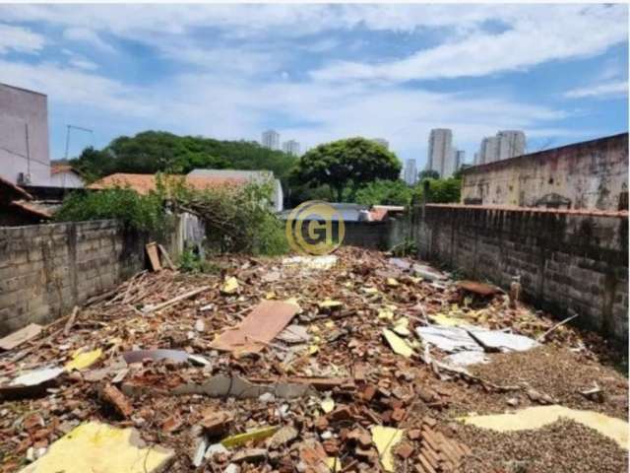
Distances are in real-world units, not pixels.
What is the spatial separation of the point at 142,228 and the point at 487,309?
6.50 m

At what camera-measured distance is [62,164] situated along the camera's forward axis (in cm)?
1911

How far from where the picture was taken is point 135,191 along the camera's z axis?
800 centimetres

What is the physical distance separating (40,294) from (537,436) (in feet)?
18.5

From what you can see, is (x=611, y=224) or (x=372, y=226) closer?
(x=611, y=224)

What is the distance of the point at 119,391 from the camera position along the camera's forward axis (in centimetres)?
330

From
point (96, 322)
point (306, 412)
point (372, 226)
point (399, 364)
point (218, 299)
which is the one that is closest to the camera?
point (306, 412)

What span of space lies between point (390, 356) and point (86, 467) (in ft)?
9.41

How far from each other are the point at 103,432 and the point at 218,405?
84 cm

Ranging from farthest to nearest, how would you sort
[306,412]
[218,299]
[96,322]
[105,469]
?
[218,299] → [96,322] → [306,412] → [105,469]

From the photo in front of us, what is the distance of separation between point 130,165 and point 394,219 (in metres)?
27.8

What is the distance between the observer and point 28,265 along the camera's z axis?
15.8 feet

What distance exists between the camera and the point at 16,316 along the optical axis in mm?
4641

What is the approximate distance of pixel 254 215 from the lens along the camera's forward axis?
10961 mm

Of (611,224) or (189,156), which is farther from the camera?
(189,156)

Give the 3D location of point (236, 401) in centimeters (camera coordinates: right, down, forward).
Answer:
(-66, 139, 331)

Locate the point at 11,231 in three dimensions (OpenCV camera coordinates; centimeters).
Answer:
(-353, -6, 456)

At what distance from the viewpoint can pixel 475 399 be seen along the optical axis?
339 cm

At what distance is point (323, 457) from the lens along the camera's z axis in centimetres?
261

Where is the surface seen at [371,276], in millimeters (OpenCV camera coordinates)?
(1130, 796, 7848)

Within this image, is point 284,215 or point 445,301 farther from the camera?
point 284,215

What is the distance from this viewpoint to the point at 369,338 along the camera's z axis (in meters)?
4.72

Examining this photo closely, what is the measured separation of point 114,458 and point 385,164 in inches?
1203
